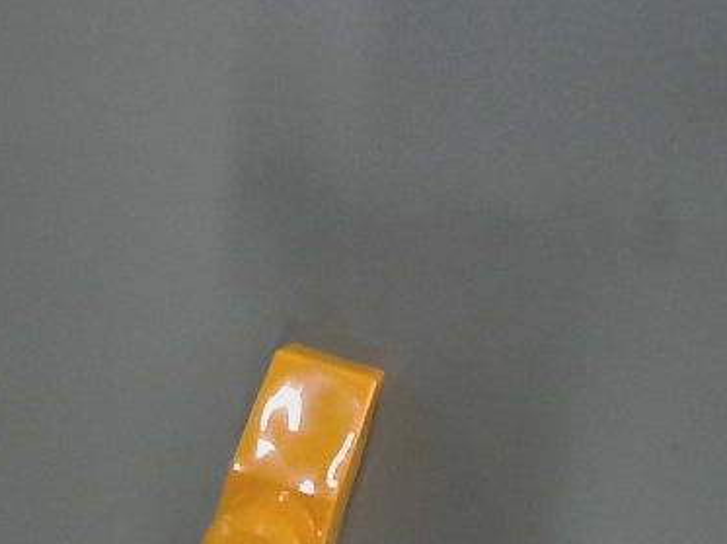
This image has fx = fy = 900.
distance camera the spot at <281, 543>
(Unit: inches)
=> Approximately 9.1 in.
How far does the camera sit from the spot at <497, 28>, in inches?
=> Somewhere near 10.6 in.
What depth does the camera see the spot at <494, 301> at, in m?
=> About 0.272 m from the camera.
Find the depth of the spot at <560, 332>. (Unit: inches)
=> Somewhere near 10.6 in.
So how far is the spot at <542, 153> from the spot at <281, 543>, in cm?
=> ~13.4 cm
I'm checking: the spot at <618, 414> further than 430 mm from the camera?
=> no
